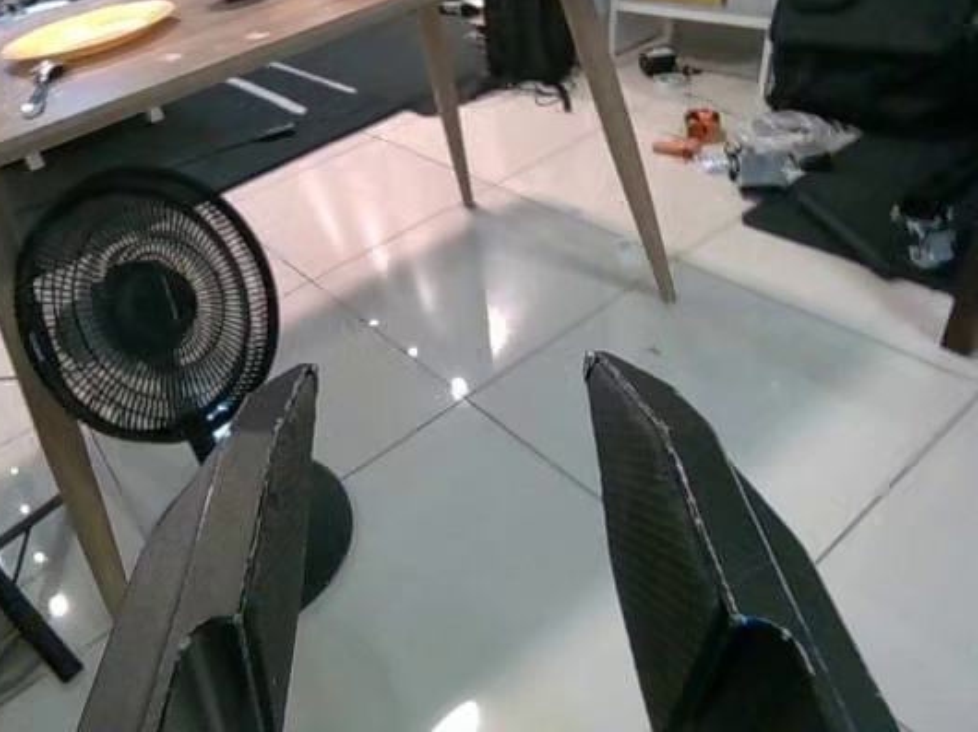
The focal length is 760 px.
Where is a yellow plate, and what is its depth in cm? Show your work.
Position in the image: (89, 32)
Edges: (5, 58), (174, 7)
Span in pixels = √((174 − 5)² + (58 − 7)²) = 177 px
Actual span ≈ 20.9 cm
Distance = focal length × actual span ÷ span in pixels = 760 × 20.9 ÷ 177 = 89.7 cm
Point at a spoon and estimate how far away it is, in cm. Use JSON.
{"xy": [48, 69], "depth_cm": 79.0}
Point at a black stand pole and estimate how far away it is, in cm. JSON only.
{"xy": [28, 622], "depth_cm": 96.4}
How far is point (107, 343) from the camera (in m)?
0.798
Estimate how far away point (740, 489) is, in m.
0.077
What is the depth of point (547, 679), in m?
0.847
